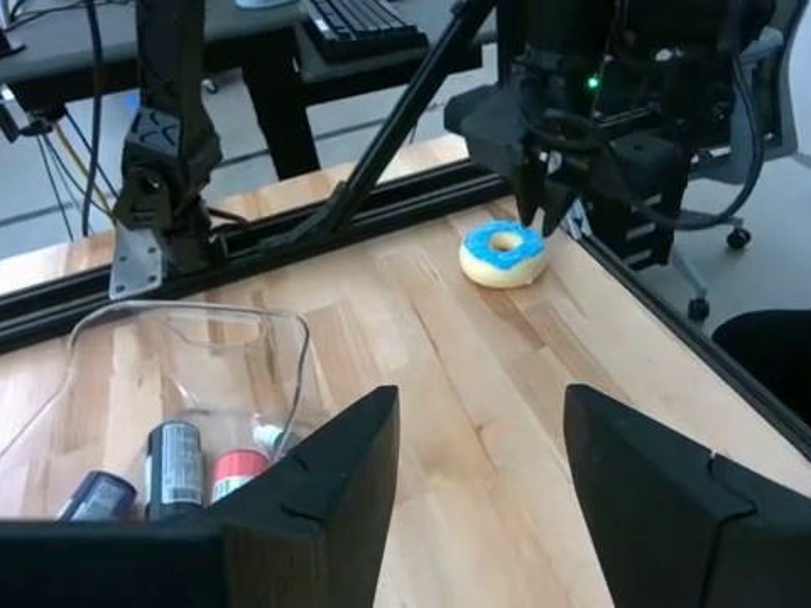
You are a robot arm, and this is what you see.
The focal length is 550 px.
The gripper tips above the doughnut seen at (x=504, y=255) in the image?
No.
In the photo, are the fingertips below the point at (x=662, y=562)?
No.
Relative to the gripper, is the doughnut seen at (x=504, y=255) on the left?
no
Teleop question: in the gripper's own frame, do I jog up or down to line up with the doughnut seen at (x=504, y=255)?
You'd move down.
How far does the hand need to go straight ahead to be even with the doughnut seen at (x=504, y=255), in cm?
Around 38.9 centimetres to go.
